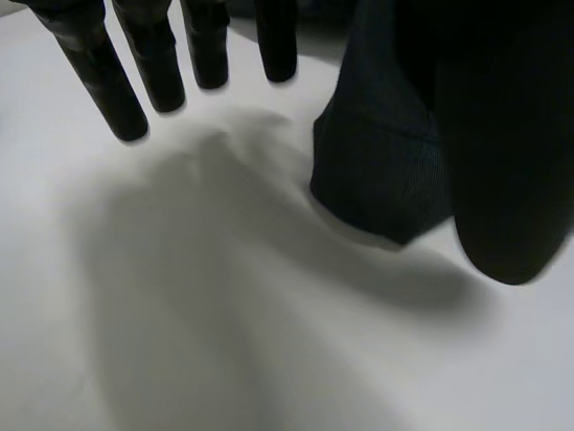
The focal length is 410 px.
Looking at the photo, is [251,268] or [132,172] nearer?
[251,268]

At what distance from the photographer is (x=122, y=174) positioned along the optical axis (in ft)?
0.609

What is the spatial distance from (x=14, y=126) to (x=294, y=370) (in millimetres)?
233

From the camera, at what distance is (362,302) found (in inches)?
4.73

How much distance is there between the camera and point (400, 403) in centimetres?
9.9

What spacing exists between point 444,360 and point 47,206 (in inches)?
6.59

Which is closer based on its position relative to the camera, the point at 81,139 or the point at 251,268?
the point at 251,268

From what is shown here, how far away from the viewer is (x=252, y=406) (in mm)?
103

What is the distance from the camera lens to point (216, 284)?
132 mm

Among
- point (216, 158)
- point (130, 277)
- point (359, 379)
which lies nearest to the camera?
point (359, 379)

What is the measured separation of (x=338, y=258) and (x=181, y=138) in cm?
10.8

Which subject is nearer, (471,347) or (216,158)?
(471,347)

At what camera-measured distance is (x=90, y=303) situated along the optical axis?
133mm

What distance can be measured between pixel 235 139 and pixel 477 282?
0.120 metres

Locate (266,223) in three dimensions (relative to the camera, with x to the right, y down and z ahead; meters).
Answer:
(-0.008, 0.003, 0.149)

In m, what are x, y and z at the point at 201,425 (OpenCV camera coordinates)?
(-0.021, 0.052, 0.101)

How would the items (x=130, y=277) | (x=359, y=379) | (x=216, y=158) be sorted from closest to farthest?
(x=359, y=379)
(x=130, y=277)
(x=216, y=158)

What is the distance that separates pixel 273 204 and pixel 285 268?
0.102ft

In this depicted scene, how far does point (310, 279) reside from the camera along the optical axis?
0.128 m

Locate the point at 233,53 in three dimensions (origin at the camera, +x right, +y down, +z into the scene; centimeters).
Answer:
(-3.3, -10.1, 25.8)

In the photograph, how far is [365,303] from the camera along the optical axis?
4.72 inches

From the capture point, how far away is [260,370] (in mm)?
109

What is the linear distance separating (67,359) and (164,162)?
0.312 feet
